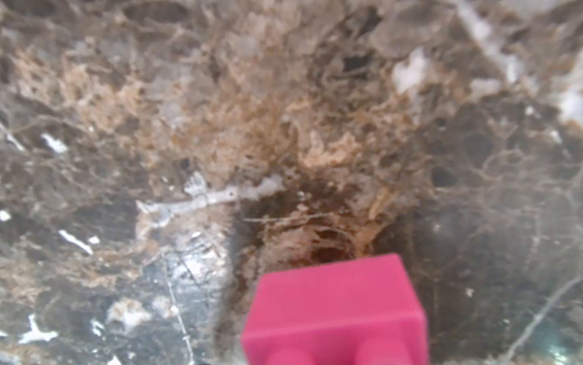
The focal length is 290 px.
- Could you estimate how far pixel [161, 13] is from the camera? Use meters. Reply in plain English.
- The distance between the lens and pixel [161, 13] is 0.073m.
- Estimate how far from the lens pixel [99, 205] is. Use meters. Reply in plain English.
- In camera coordinates, pixel [99, 205] has a depth of 0.088m.
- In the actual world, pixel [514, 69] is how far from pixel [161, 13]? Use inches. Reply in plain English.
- A string stretched from pixel [514, 69] to pixel [161, 13] would measure 3.3in.
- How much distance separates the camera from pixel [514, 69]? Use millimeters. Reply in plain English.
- Measured from the camera, pixel [514, 69] is 69mm away.
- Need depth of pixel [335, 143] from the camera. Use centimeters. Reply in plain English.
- Looking through the camera, pixel [335, 143] is about 7.7cm away.
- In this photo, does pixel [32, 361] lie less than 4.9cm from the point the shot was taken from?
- No
